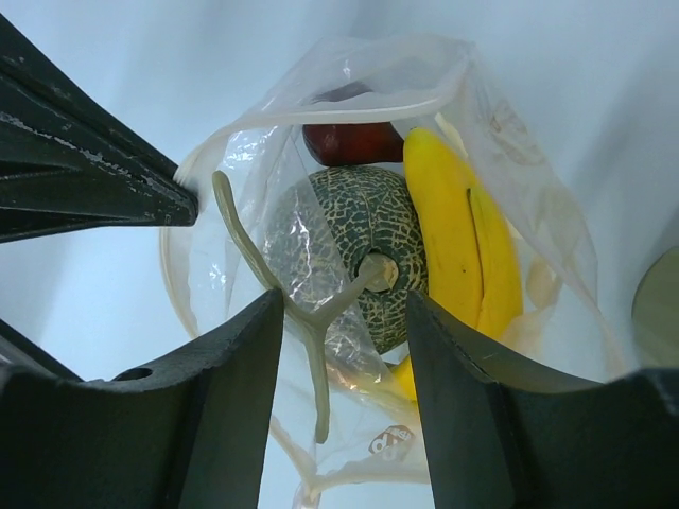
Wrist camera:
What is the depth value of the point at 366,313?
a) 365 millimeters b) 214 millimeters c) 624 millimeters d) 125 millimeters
b
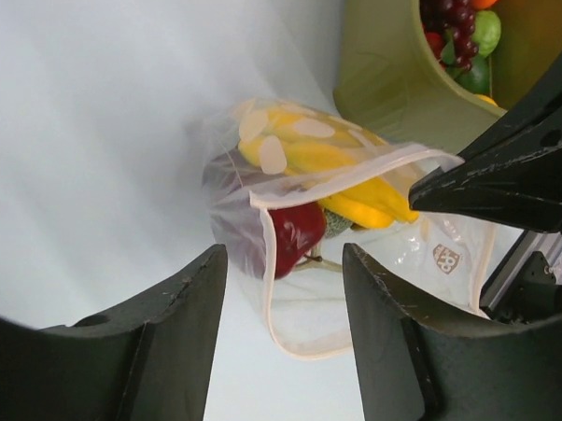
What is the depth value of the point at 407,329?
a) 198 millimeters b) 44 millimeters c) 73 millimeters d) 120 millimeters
c
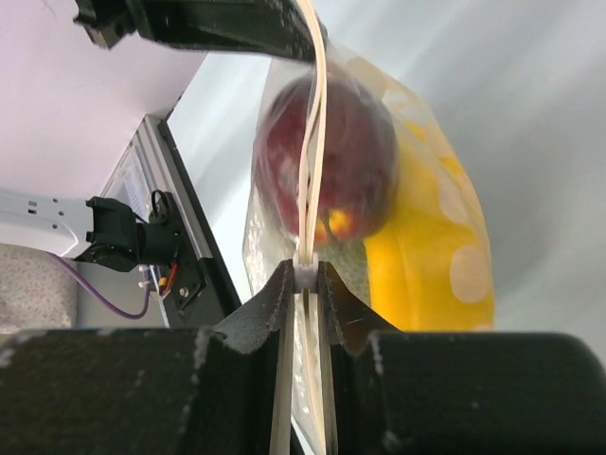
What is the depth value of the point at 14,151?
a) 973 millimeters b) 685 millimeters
b
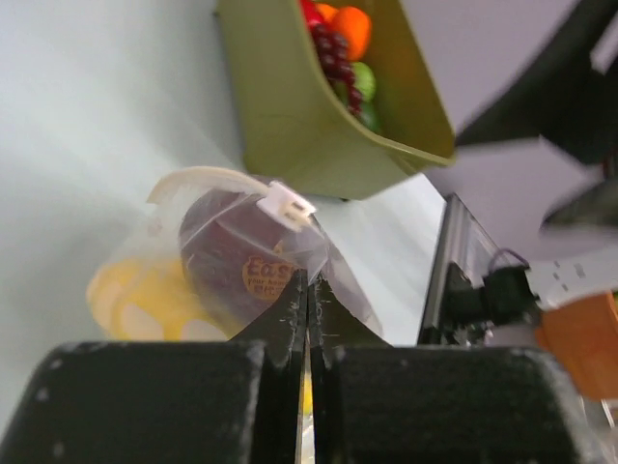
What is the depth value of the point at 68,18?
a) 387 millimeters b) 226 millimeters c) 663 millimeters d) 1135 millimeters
a
